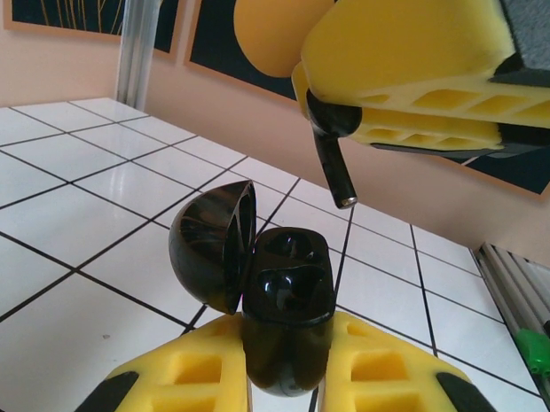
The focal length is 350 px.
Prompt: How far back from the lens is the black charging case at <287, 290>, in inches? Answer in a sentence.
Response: From where the picture was taken, the black charging case at <287, 290> is about 3.2 inches away.

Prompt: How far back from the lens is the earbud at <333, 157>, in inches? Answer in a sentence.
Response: From where the picture was taken, the earbud at <333, 157> is about 3.7 inches away.

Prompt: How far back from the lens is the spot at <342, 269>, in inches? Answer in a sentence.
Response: From where the picture was taken, the spot at <342, 269> is about 15.4 inches away.

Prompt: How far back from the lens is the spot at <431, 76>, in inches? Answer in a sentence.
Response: From where the picture was taken, the spot at <431, 76> is about 2.5 inches away.

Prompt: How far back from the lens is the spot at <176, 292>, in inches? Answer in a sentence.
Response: From where the picture was taken, the spot at <176, 292> is about 11.1 inches away.

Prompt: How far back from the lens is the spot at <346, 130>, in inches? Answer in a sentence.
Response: From where the picture was taken, the spot at <346, 130> is about 3.4 inches away.

